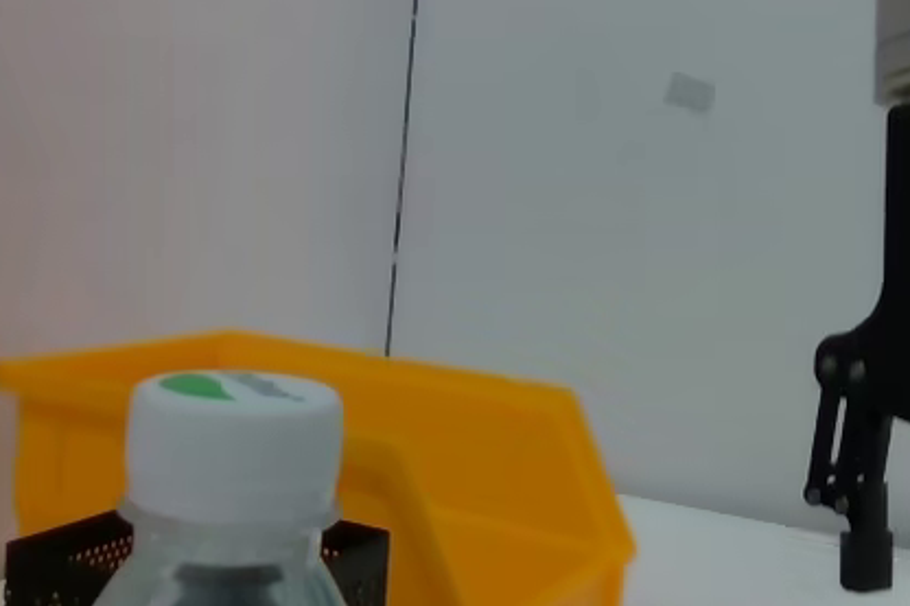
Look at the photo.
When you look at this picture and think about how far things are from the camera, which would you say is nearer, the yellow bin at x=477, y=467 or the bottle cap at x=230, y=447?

The bottle cap

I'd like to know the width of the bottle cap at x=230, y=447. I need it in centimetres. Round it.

About 3 centimetres

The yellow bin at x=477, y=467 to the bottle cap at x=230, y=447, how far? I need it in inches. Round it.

About 15 inches

